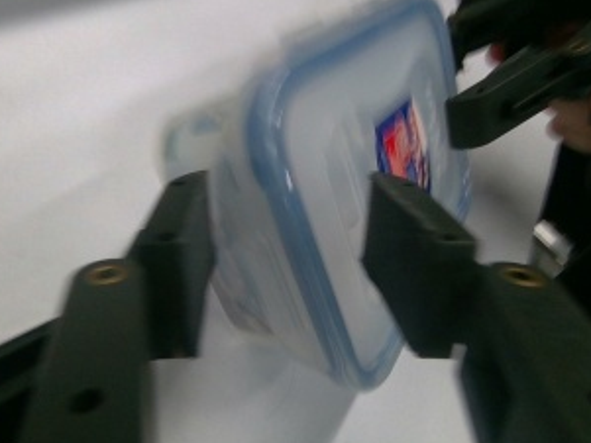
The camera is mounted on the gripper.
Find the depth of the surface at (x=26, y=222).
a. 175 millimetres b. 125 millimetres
b. 125 millimetres
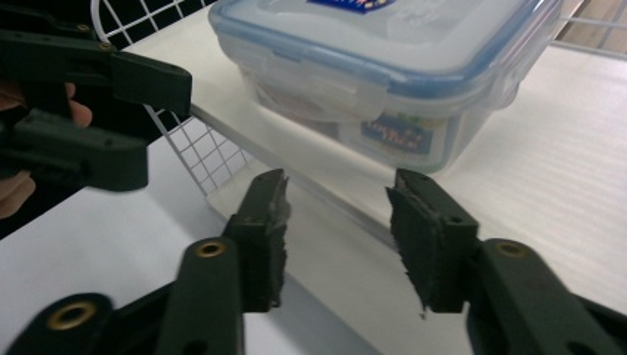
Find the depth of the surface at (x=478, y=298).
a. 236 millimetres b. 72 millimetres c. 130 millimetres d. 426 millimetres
b. 72 millimetres
